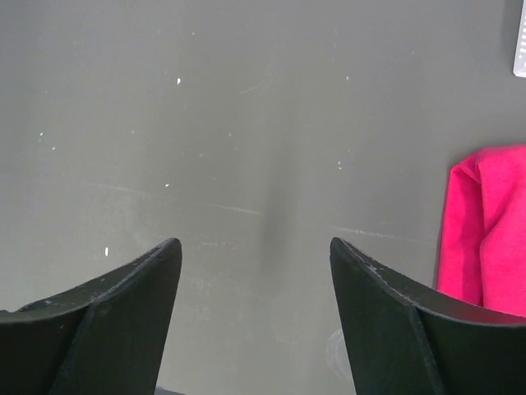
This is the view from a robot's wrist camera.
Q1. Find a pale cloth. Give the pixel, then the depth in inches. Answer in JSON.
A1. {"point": null, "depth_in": null}

Q2. What's the remaining forward stroke to the magenta cloth, in inches? Answer in JSON.
A2. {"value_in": 2.8}

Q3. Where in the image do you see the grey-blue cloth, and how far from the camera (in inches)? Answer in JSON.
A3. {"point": null, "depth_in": null}

